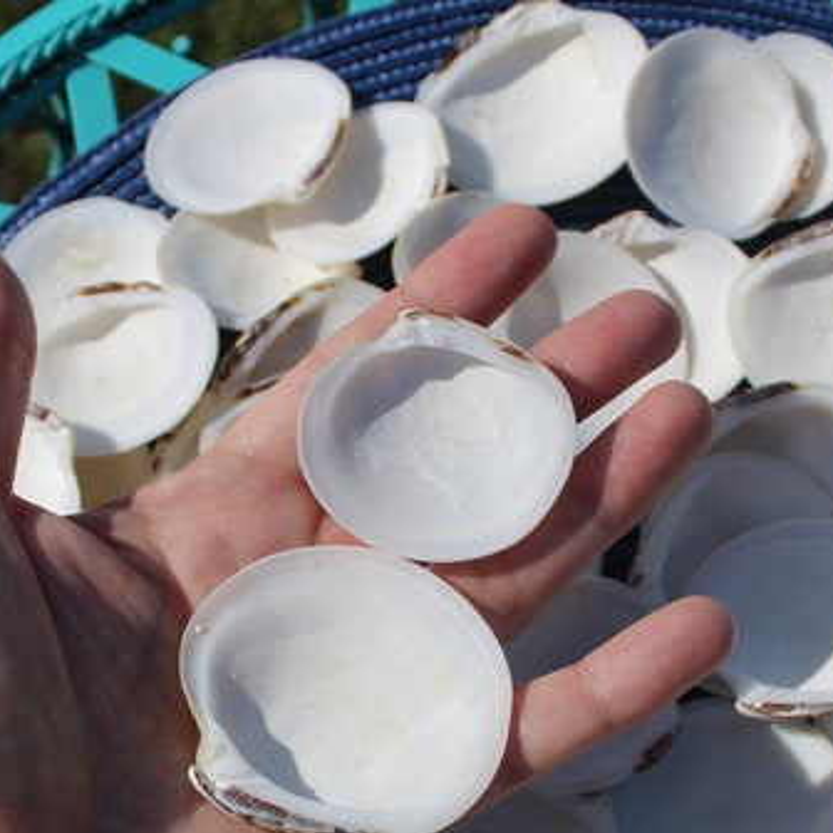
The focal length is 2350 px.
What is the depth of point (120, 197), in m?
0.505
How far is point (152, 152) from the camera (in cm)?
48.8
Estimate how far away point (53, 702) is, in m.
0.404
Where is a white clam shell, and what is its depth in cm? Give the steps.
Position in the image: (343, 697)
Edges: (182, 653), (506, 740)
Size in pixels = √((506 - 182)² + (740 - 653)²) = 335 px
True size ≈ 6.0 cm
Depth = focal length · true size / size in pixels = 2350 · 6.0 / 335 = 42.1 cm
